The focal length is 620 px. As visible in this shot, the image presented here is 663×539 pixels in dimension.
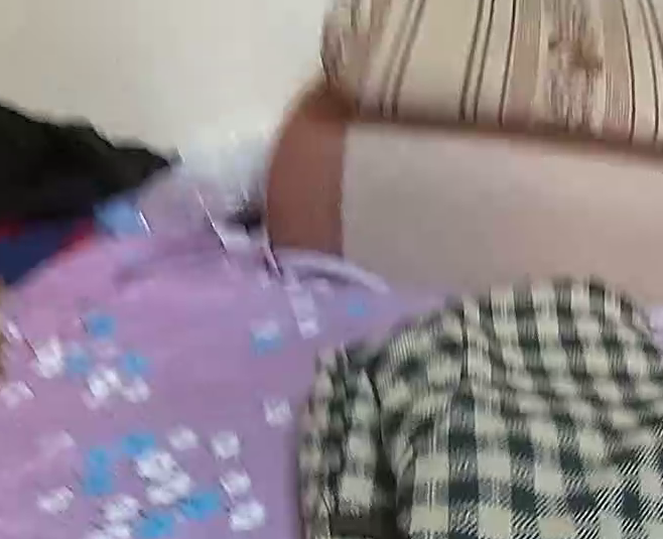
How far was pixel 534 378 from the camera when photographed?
0.328 m

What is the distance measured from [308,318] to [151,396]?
172 mm

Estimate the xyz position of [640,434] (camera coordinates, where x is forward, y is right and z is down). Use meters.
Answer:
(0.274, 0.153, 0.079)

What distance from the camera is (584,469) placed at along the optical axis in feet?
0.824

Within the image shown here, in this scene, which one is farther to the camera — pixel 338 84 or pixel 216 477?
pixel 338 84

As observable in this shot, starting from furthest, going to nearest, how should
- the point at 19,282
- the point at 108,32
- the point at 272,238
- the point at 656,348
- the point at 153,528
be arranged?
the point at 108,32, the point at 272,238, the point at 19,282, the point at 656,348, the point at 153,528

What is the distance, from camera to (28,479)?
1.166 ft

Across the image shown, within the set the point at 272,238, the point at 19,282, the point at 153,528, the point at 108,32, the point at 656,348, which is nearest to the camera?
the point at 153,528

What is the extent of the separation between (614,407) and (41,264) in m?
0.582

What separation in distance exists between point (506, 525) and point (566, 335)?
17.8cm

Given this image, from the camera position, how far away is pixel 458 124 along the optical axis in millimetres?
637

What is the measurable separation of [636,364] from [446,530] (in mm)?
201

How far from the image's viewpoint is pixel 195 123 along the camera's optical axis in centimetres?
97.1

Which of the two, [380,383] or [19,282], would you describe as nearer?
[380,383]

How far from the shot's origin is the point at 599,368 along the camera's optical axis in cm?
34.3

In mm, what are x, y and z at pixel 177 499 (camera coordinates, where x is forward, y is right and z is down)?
(337, -93, 127)

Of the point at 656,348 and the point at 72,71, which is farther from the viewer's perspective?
the point at 72,71

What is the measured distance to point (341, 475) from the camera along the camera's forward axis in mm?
284

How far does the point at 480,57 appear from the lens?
0.607 m

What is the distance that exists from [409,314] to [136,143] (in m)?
0.625

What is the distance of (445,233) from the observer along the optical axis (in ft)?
2.117

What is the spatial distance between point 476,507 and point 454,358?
0.351 ft

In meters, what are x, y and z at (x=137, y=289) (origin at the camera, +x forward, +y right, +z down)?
(0.591, -0.190, 0.012)
